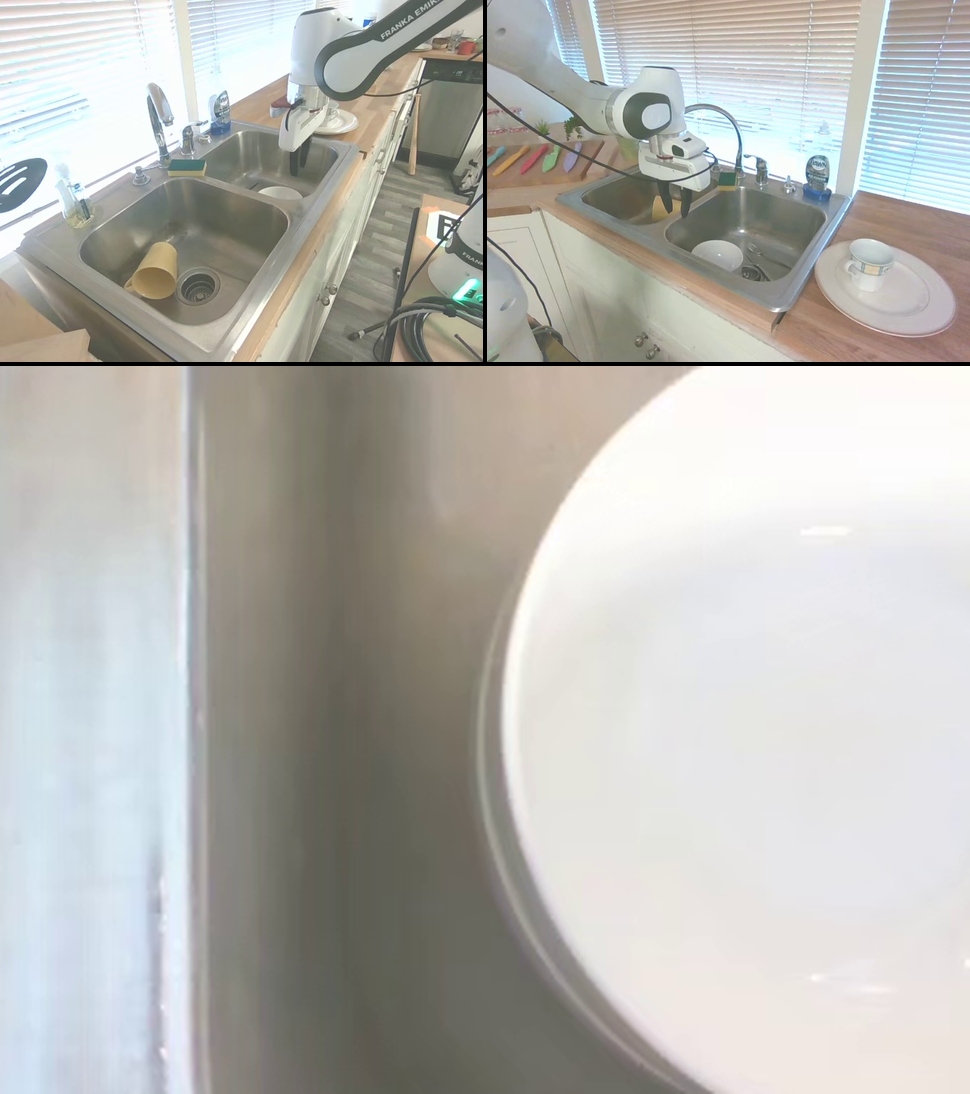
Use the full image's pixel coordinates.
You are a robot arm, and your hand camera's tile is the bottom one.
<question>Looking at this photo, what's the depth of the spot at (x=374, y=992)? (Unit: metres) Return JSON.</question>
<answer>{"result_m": 0.392}</answer>
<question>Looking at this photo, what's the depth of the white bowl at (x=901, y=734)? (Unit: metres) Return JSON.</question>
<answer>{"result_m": 0.324}</answer>
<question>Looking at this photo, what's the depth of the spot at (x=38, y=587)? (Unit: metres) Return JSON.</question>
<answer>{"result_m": 0.213}</answer>
